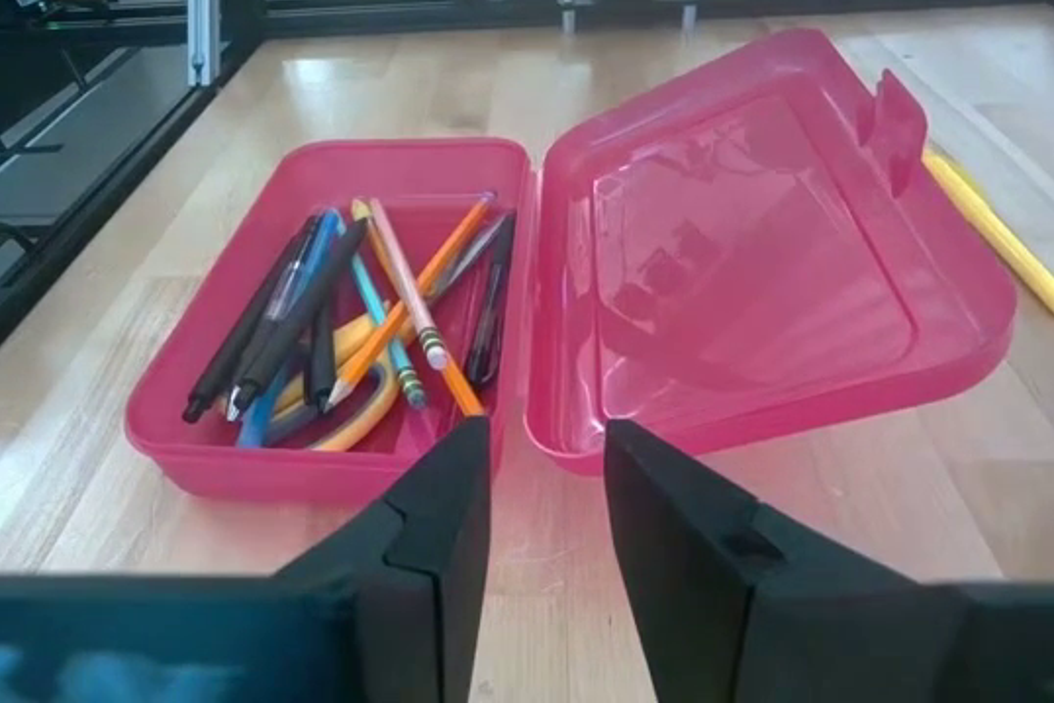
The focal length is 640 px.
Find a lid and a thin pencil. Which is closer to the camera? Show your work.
Lid: pixel (770, 290), depth ≈ 22.0 cm
Thin pencil: pixel (357, 369), depth ≈ 24.8 cm
Compare the depths: 22.0 < 24.8
Closer to the camera: lid
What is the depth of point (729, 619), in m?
0.063
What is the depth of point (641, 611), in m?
0.089
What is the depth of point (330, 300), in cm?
29.0
